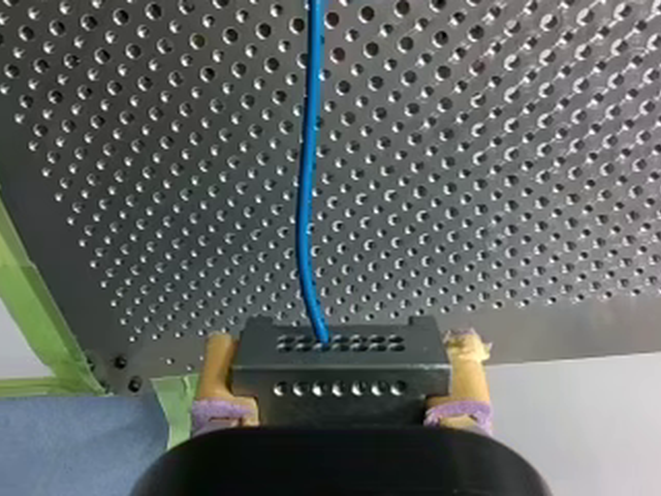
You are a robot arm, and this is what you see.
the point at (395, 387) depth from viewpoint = 11.5 cm
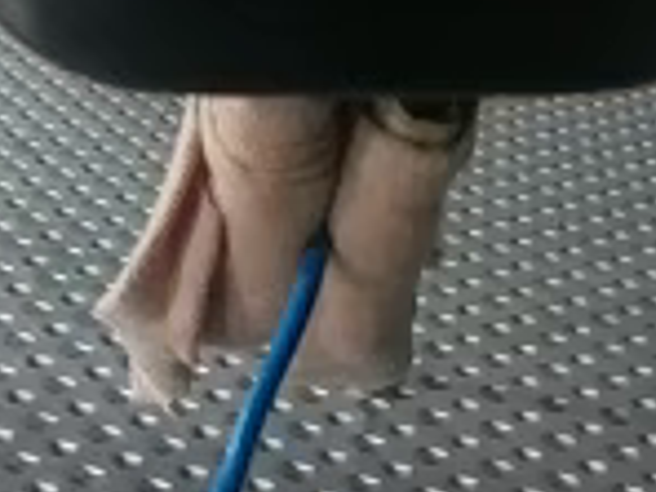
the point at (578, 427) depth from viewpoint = 44.7 cm
